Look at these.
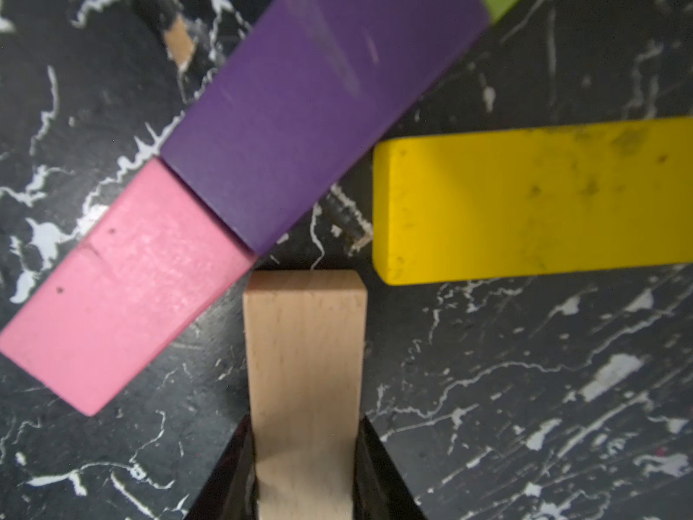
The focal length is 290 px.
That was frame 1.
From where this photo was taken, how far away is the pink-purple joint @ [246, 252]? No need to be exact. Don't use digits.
six centimetres
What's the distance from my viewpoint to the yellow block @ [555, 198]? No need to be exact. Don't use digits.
seven centimetres
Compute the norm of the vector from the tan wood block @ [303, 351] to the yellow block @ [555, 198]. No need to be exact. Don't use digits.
six centimetres
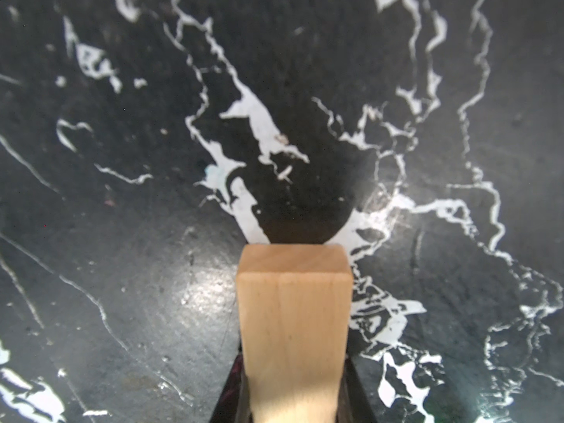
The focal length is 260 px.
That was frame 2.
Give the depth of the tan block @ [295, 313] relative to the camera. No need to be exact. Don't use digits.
six centimetres
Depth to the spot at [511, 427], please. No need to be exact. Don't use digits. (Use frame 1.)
eleven centimetres
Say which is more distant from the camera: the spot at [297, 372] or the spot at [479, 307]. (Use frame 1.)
the spot at [479, 307]
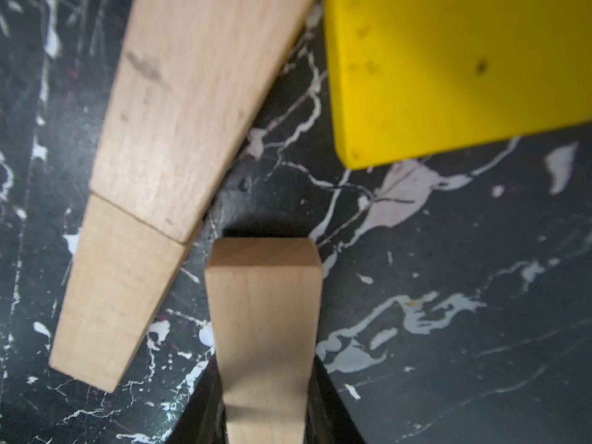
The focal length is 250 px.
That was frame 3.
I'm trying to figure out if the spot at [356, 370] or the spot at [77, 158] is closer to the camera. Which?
the spot at [77, 158]
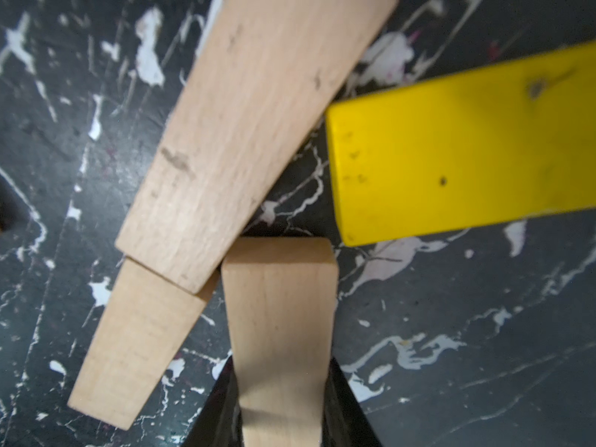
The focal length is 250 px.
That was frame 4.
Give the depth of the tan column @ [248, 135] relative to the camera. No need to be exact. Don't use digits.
five centimetres
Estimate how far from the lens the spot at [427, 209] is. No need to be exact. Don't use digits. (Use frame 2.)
six centimetres
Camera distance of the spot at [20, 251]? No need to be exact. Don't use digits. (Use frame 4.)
eight centimetres
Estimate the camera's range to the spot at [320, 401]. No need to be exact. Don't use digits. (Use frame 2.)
seven centimetres
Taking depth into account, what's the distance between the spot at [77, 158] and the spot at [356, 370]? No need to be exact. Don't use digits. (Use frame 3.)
eleven centimetres
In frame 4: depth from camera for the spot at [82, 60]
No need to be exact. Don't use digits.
six centimetres
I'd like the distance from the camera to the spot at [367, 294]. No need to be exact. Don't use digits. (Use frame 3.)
eight centimetres
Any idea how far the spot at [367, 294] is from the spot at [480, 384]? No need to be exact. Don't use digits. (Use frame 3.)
six centimetres
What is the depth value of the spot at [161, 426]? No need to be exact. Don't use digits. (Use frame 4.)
twelve centimetres
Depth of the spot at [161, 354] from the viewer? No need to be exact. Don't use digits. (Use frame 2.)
nine centimetres
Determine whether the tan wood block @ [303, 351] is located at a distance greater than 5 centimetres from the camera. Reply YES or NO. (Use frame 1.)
YES
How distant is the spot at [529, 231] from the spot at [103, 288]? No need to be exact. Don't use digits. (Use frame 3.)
twelve centimetres
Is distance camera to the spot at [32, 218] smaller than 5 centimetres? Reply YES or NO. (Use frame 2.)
NO
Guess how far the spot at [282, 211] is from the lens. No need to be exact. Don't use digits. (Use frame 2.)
six centimetres
